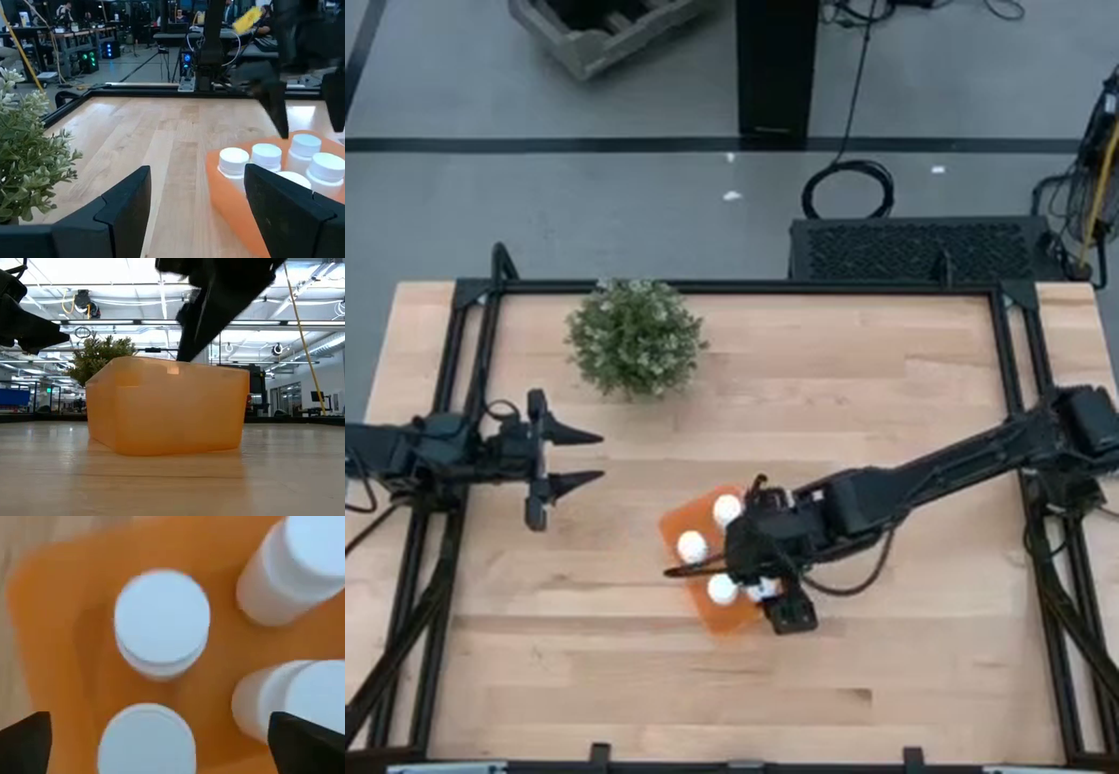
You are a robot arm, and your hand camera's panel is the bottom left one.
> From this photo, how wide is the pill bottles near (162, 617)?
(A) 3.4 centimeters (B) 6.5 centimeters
A
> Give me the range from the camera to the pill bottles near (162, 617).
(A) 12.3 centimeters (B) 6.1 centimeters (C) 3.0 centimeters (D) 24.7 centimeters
A
